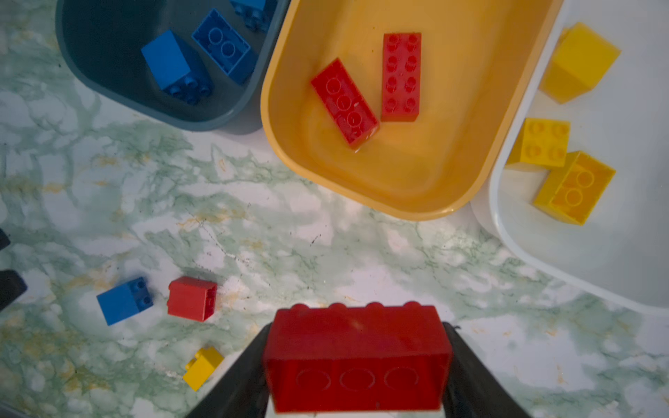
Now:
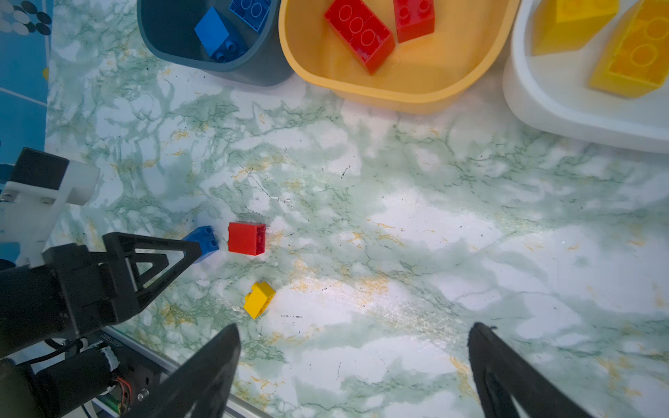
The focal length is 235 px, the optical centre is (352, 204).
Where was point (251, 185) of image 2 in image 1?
[202, 238]
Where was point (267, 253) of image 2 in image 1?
[217, 315]
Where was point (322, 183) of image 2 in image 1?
[288, 248]
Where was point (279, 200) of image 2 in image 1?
[237, 259]
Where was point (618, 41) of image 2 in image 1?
[560, 180]
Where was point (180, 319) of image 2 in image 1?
[90, 384]
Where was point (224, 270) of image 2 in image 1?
[159, 330]
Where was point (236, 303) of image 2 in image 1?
[172, 368]
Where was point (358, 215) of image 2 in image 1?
[325, 286]
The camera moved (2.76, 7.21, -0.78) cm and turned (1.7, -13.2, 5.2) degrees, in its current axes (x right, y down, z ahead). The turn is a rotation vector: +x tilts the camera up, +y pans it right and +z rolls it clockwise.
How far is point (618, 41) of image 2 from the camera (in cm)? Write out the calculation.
In image 1: (560, 180)
Lens distortion: small, but non-square pixels can throw off triangulation
Depth ≈ 15.6 cm
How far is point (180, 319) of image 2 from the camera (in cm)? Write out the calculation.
In image 1: (90, 384)
Lens distortion: small, but non-square pixels can throw off triangulation
Depth ≈ 31.7 cm
